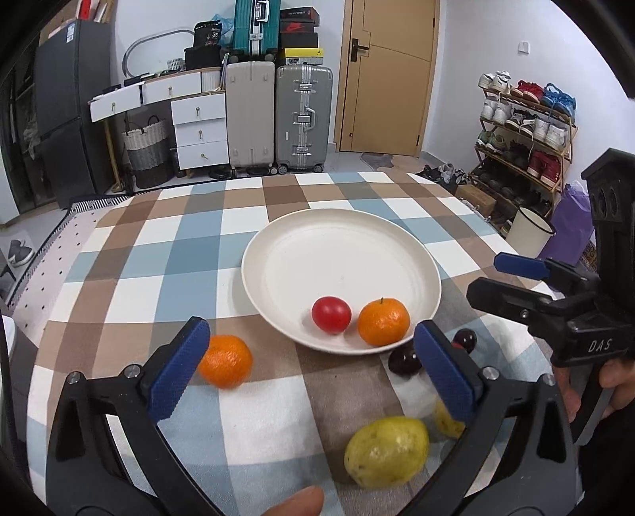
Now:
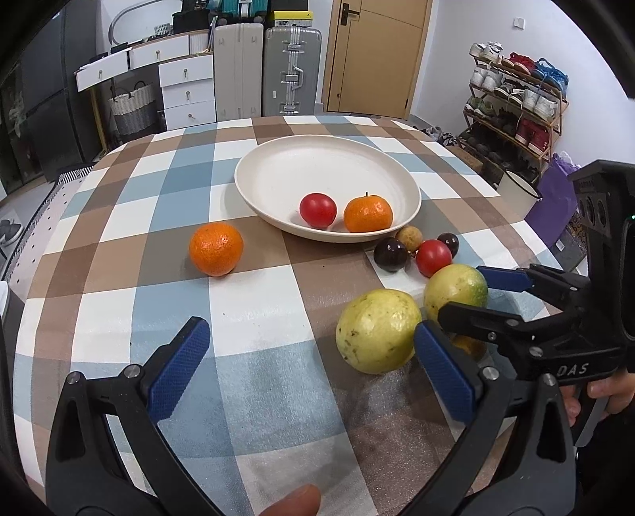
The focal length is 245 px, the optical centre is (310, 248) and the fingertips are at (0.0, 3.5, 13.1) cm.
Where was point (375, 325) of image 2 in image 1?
[381, 461]
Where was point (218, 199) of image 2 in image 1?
[226, 288]
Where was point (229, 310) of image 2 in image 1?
[240, 422]
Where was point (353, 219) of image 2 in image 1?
[367, 332]
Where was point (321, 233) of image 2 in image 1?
[334, 346]
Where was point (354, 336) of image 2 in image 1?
[361, 469]
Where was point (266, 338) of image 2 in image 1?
[277, 450]
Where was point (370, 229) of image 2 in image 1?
[385, 342]
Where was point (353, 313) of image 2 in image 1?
[361, 448]
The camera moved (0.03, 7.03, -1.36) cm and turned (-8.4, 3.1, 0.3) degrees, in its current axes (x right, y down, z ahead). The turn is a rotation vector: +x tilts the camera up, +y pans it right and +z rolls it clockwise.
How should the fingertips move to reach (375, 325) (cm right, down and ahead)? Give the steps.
Same point in image 1: (381, 461)
Lens distortion: too large to triangulate
Depth by eye ≈ 13.6 cm
Right of the camera ≈ 3.8 cm
Down from the camera ≈ 4.5 cm
From the fingertips = (right, down, depth) − fingertips = (3.8, 4.5, 13.6) − (0.0, 3.5, 13.1) = (3.8, 1.0, 0.5) cm
Between the fingers? maybe
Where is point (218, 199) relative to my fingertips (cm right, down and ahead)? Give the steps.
Same point in image 1: (226, 288)
Lens distortion: too large to triangulate
Depth by eye ≈ 29.0 cm
Right of the camera ≈ -11.6 cm
Down from the camera ≈ -6.3 cm
From the fingertips = (right, down, depth) − fingertips = (-11.6, -6.3, 29.0) − (0.0, 3.5, 13.1) = (-11.6, -9.8, 15.9) cm
Between the fingers? no
